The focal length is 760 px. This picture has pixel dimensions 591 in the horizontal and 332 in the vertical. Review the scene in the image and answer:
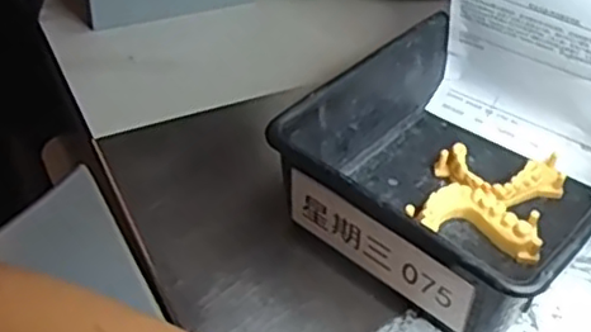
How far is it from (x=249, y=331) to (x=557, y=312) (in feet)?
0.532

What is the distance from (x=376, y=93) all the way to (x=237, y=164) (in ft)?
0.318

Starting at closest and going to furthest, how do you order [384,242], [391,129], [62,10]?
[384,242] → [391,129] → [62,10]

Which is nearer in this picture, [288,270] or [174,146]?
[288,270]

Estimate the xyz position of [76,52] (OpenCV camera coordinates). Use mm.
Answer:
(-162, -85, 579)

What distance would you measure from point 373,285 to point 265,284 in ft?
0.187

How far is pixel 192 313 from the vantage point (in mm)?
392

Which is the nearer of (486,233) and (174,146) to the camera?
(486,233)

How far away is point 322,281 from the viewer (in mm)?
413

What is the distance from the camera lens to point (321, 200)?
40.2cm

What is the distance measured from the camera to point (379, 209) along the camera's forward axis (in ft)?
1.185

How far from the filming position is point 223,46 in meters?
0.598

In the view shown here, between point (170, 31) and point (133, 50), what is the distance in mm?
32

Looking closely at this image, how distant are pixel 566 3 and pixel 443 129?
119 millimetres

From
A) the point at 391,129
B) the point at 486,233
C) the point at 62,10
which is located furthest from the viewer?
the point at 62,10

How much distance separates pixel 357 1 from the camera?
64.0cm

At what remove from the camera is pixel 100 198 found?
0.485 meters

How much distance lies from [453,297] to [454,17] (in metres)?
0.203

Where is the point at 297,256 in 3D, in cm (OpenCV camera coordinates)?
(0.1, 4.9, 42.4)

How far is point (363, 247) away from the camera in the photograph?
0.399 meters

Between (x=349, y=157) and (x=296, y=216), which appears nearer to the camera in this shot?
(x=296, y=216)

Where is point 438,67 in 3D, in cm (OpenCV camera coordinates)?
(9.7, -6.7, 51.1)

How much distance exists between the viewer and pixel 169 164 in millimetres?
489
